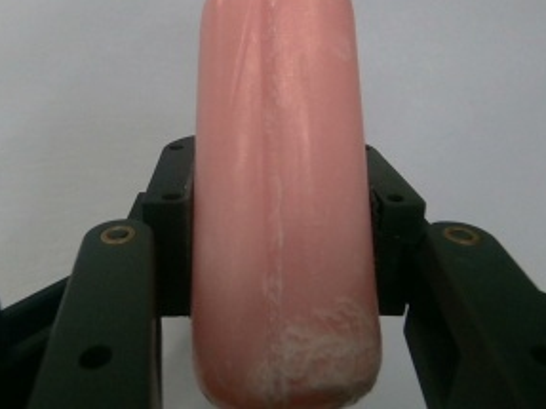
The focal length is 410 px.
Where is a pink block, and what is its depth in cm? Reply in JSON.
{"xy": [286, 320], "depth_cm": 6.7}
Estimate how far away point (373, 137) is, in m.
0.157
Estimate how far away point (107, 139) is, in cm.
14.8
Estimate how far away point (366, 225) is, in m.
0.076
